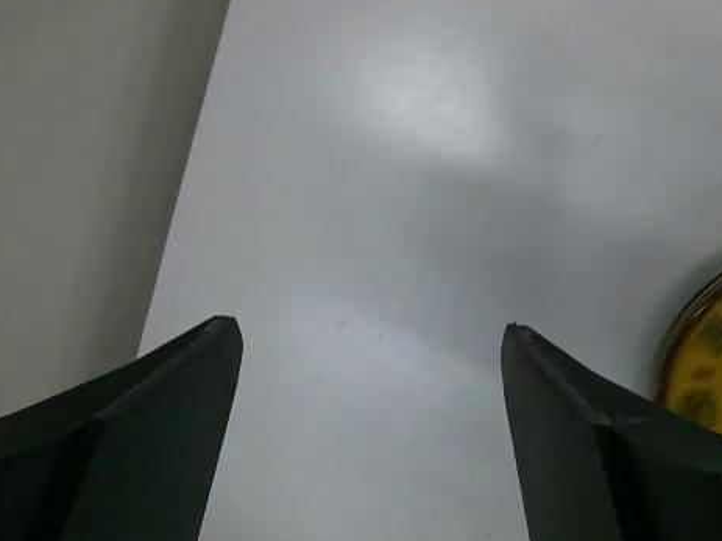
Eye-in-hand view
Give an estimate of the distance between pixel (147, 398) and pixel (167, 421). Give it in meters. About 0.011 meters.
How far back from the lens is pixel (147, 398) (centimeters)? Maybe 9.9 centimeters.
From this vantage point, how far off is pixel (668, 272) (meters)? The camera is 0.298 meters from pixel (668, 272).
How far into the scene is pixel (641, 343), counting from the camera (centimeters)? Close to 30.9 centimeters.
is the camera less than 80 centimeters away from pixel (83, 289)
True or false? true
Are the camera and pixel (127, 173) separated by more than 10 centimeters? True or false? true
